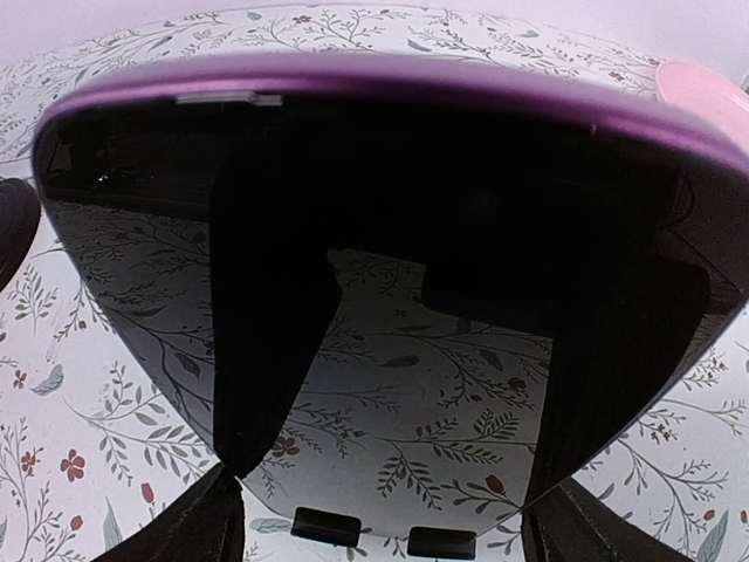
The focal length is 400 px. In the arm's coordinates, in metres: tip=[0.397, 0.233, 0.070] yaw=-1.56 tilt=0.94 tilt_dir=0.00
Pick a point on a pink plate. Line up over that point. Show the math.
Pink plate: at (693, 88)
Going straight down, the gripper lands at: (380, 483)
Offset right in the picture ≈ 0.308 m
Offset up in the picture ≈ 0.283 m
Picture right, in the arm's axes = (cos(yaw), sin(yaw)) = (cos(-1.56), sin(-1.56)) = (0.011, -1.000)
Picture up, in the arm's axes = (-sin(yaw), cos(yaw)) = (1.000, 0.011)
Move = offset right × picture right + offset up × picture up = 0.308 × (0.011, -1.000) + 0.283 × (1.000, 0.011) = (0.286, -0.305) m
Goal = tip + move = (0.397, 0.233) + (0.286, -0.305) = (0.683, -0.072) m
Length of the move = √(0.286² + (-0.305)²) = 0.418 m
Already lined up (within 0.02 m)? 0.418 ≥ 0.02, so no
